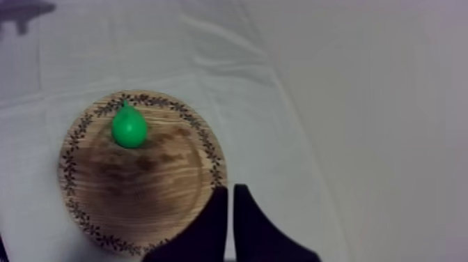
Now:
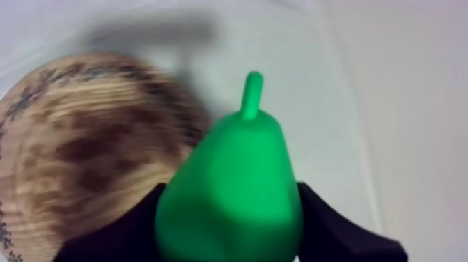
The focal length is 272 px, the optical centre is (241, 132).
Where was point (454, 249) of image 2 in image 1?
[404, 240]
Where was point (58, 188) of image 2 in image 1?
[120, 163]
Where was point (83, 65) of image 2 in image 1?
[149, 96]
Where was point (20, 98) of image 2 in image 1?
[107, 105]
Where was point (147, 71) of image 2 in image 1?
[182, 107]
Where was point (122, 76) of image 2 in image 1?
[169, 107]
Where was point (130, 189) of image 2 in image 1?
[167, 173]
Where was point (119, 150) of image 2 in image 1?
[163, 147]
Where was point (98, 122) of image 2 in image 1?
[153, 129]
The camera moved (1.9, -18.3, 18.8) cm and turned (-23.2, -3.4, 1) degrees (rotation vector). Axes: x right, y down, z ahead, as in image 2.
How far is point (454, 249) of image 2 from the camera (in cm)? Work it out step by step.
Match in image 1: (404, 240)
Lens distortion: too large to triangulate
Depth: about 34.3 cm
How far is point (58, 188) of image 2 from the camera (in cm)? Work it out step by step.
Match in image 1: (120, 163)
Lens distortion: too large to triangulate
Depth: about 24.5 cm
